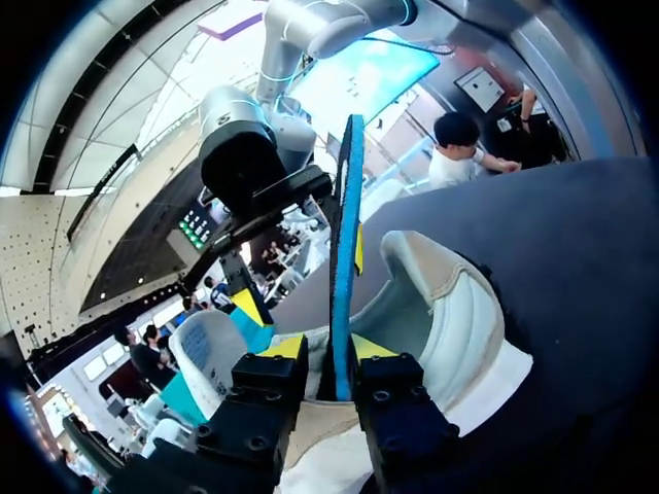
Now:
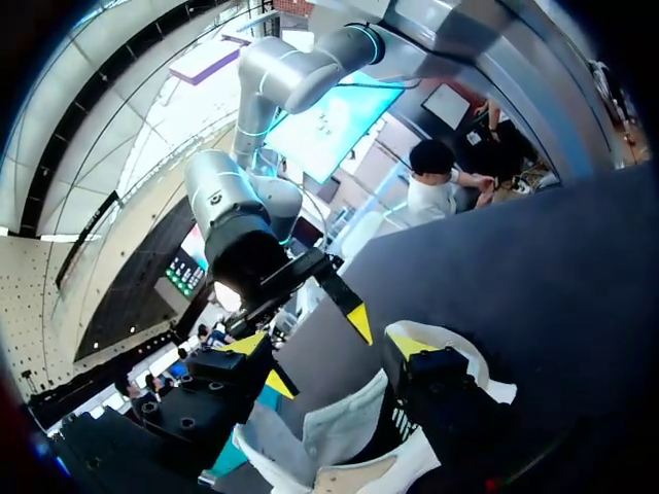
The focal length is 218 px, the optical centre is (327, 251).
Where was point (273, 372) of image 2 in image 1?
[247, 292]
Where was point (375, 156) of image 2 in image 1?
[402, 129]
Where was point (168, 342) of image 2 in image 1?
[174, 293]
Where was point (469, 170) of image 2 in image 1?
[495, 154]
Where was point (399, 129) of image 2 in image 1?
[429, 103]
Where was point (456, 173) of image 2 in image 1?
[481, 153]
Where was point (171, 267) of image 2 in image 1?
[185, 219]
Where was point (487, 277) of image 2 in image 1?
[502, 234]
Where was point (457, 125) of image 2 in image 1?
[489, 108]
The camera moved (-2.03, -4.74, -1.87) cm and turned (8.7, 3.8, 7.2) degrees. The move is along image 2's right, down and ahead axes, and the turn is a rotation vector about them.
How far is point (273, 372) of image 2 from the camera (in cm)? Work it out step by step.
Same point in image 1: (247, 292)
Lens distortion: too large to triangulate
Depth ≈ 18.0 cm
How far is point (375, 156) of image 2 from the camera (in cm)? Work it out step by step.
Same point in image 1: (402, 129)
Lens distortion: too large to triangulate
Depth ≈ 365.3 cm
